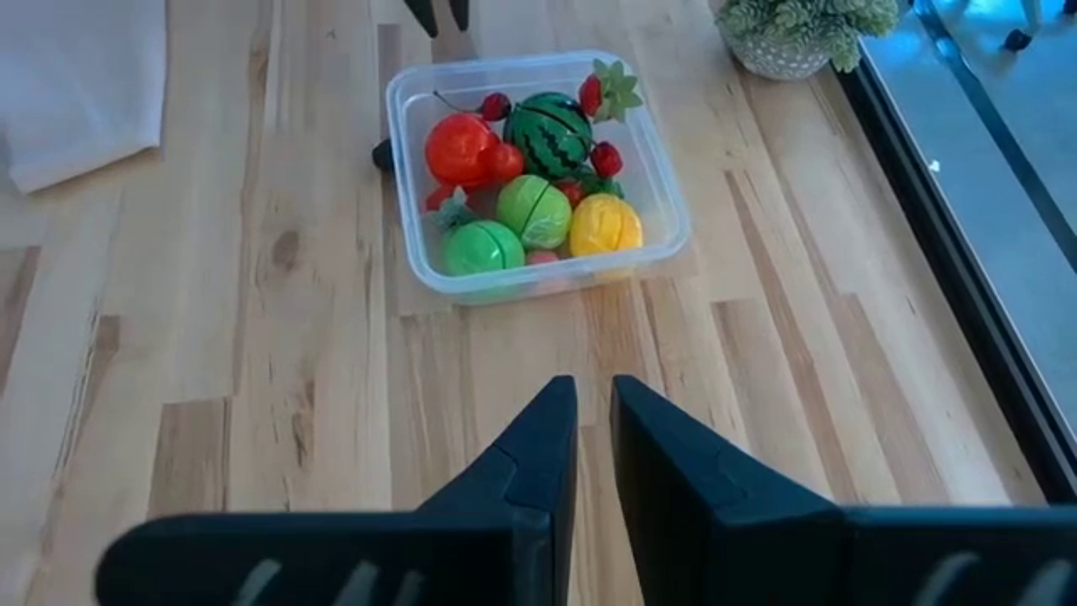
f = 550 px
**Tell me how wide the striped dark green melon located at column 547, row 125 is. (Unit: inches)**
Around 2.1 inches.

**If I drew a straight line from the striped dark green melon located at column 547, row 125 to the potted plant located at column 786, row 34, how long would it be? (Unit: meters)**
Around 0.220 meters.

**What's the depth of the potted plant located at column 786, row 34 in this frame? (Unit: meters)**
Around 0.434 meters.

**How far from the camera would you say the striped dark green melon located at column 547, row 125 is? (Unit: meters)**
Around 0.381 meters.

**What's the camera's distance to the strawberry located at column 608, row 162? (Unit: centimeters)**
Around 40.0 centimeters.

